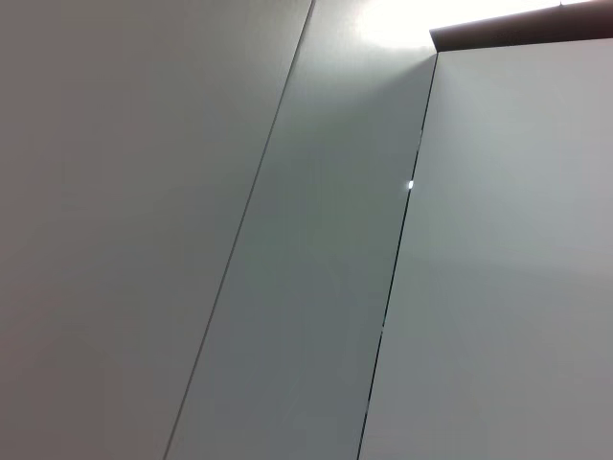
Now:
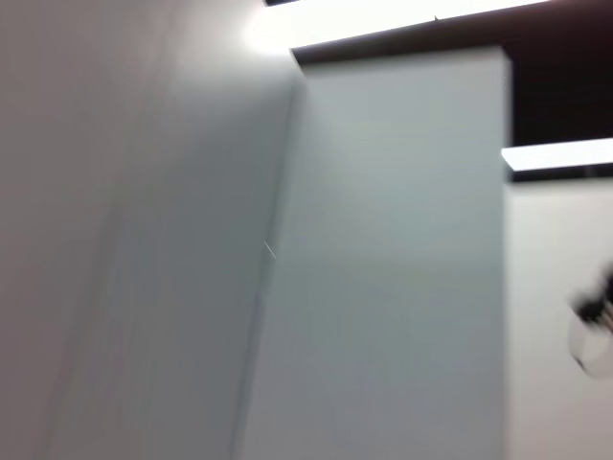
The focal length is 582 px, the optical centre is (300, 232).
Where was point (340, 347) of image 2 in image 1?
[492, 388]
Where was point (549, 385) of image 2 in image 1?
out of view
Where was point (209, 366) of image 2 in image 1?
[343, 389]
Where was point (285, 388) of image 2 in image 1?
[424, 426]
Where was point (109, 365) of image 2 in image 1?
[251, 373]
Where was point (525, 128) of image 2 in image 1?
out of view
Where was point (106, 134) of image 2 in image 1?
[270, 124]
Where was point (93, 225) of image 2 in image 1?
[249, 219]
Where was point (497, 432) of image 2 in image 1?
out of view
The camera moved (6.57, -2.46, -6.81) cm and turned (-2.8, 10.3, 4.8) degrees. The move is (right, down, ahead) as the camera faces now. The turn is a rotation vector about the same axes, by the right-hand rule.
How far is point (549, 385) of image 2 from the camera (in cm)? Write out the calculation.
In image 1: out of view, so can't triangulate
Depth ≈ 158.7 cm
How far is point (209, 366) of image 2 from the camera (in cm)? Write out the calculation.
In image 1: (343, 389)
Lens distortion: small
Without the rotation = (343, 389) rotated by (2.8, -10.3, -4.8) degrees = (250, 359)
Parallax in x = 250 - 209 = 41 px
Pixels from centre = 250 - 300 = -50 px
Depth = (focal length × move right - pixels from centre × move ahead) / parallax = (582 × 6.57 - (-50) × (-6.81)) / 41 = (3823.74 - 340.5) / 41 = 3483.24 / 41 = 85.0 cm
